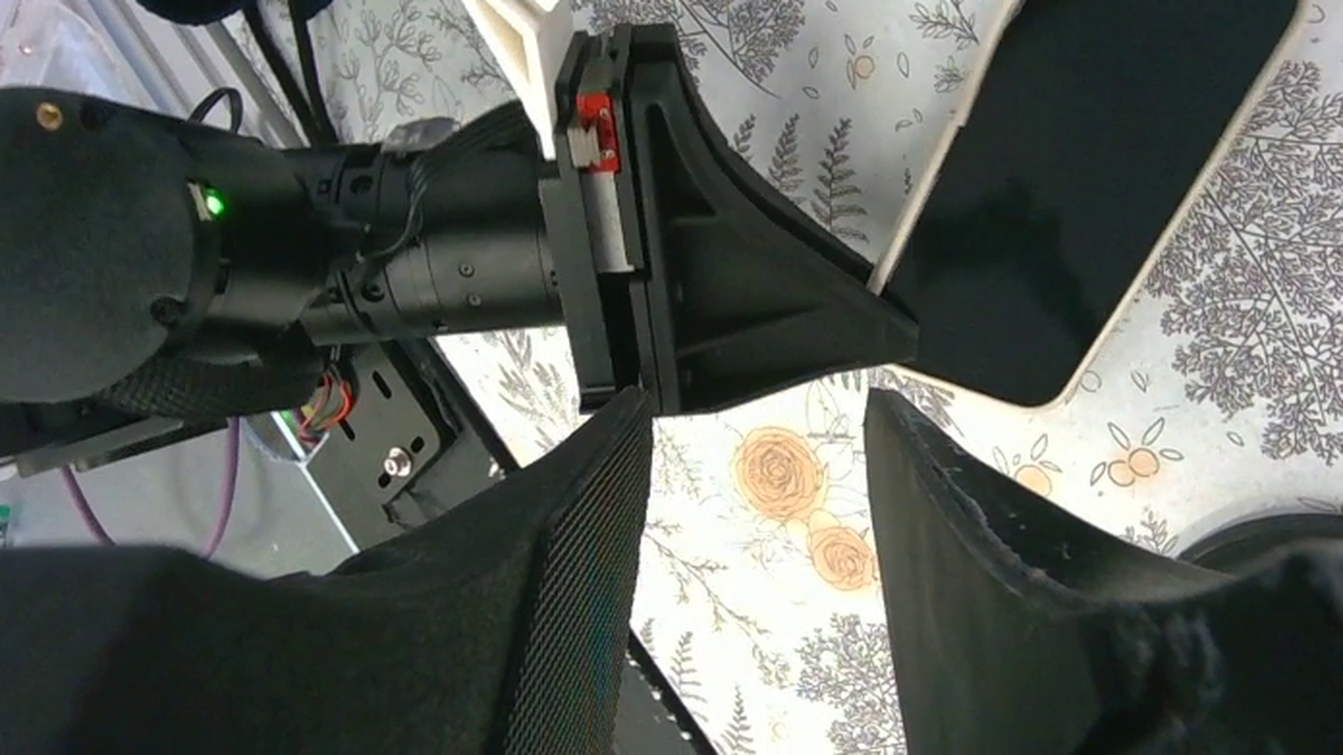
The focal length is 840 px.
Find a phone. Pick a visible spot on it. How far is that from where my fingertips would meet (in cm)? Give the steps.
Where the fingertips would meet: at (759, 404), depth ≈ 14.9 cm
Phone: at (1151, 20), depth ≈ 21.2 cm
Ahead = object depth - fingertip depth = 21.2 - 14.9 = 6.3 cm
Right of the fingertips ≈ 10.0 cm
Down from the fingertips ≈ -9.0 cm
Distance = sqrt(ahead^2 + right^2 + down^2) = sqrt(6.3^2 + 10.0^2 + (-9.0)^2) = 14.9 cm
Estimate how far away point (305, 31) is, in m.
0.399
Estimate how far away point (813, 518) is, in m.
0.331
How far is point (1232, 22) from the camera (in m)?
0.208
